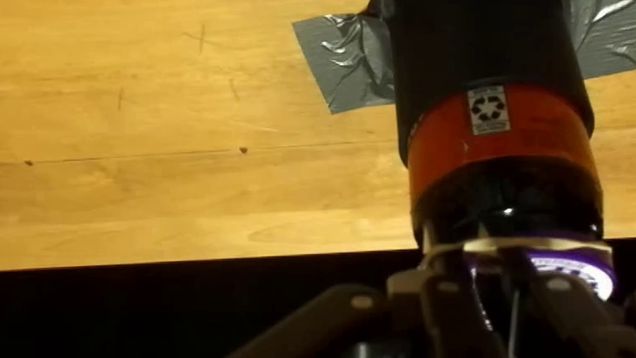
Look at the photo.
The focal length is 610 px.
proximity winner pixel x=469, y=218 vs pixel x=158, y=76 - pixel x=469, y=218
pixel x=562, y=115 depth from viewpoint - 22 cm
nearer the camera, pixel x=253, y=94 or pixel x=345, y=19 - pixel x=345, y=19
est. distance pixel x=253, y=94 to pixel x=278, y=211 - 13 cm
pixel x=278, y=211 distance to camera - 44 cm
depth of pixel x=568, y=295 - 12 cm
